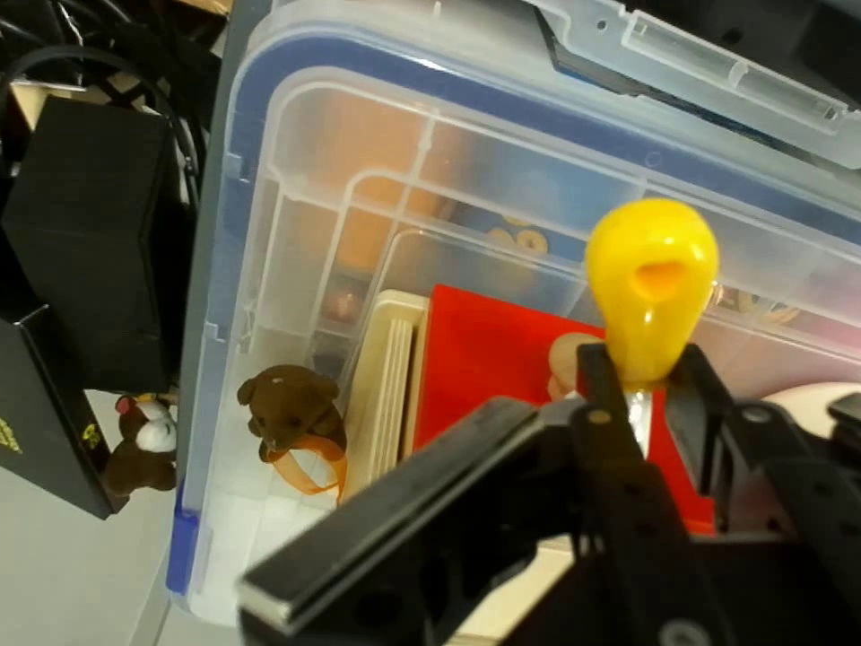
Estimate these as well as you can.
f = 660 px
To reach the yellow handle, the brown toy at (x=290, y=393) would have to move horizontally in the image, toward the right.
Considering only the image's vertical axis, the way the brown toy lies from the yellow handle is down.
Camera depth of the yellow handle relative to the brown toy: closer.
